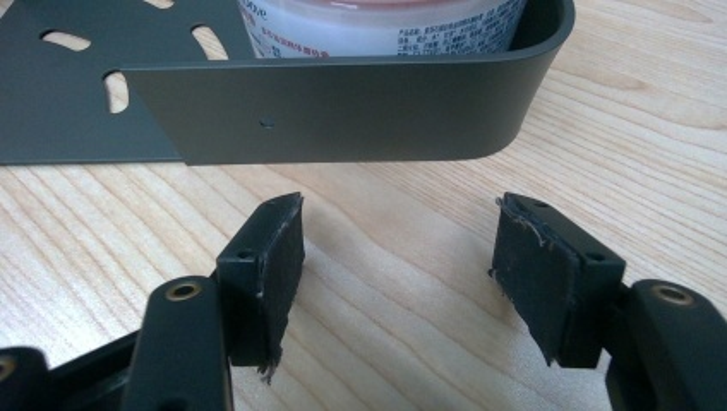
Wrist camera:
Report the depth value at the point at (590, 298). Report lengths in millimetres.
63

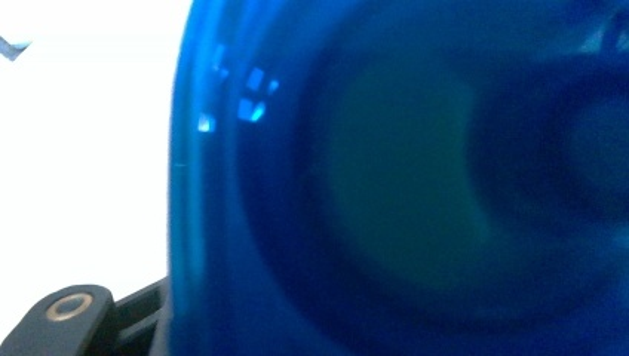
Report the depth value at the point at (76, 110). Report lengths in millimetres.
213

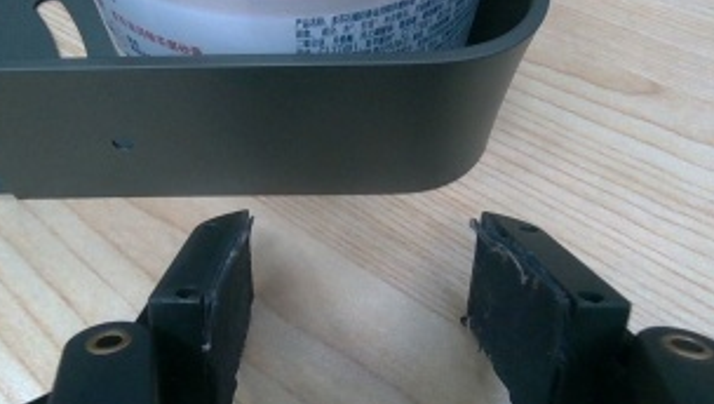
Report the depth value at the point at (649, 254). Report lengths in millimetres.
122

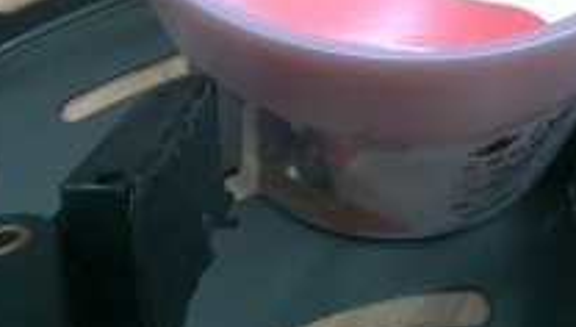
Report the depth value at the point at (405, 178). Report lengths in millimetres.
103

